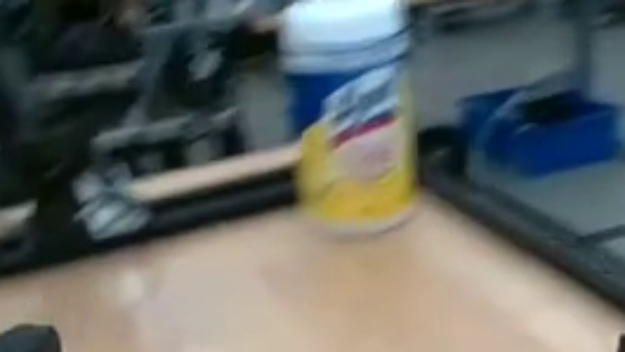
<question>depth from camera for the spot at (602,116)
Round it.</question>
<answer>about 2.84 meters</answer>
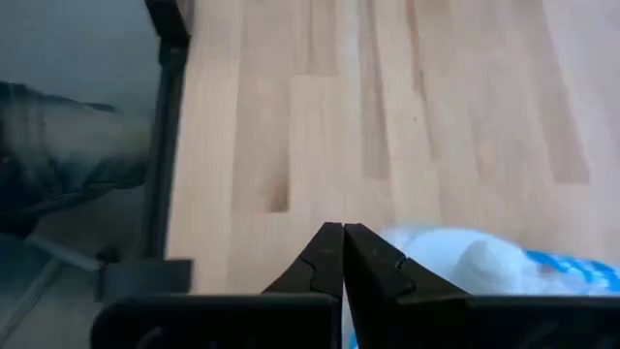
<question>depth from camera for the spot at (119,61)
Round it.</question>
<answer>about 1.10 meters</answer>
